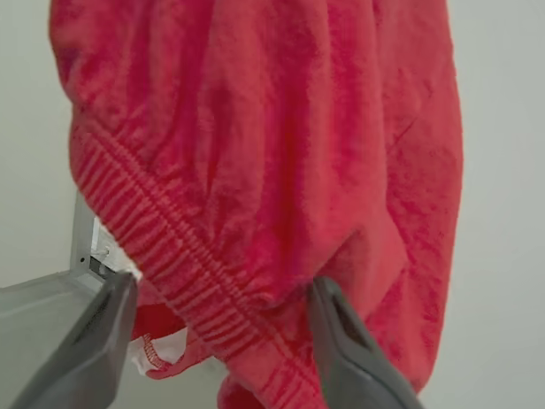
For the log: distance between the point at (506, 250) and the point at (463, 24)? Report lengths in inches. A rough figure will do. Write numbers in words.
Thirteen inches
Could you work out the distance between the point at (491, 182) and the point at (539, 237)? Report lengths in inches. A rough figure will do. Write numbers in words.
Four inches
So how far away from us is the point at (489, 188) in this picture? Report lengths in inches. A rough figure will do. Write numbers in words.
Twenty-five inches
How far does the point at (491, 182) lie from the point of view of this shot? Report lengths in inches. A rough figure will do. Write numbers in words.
Twenty-five inches
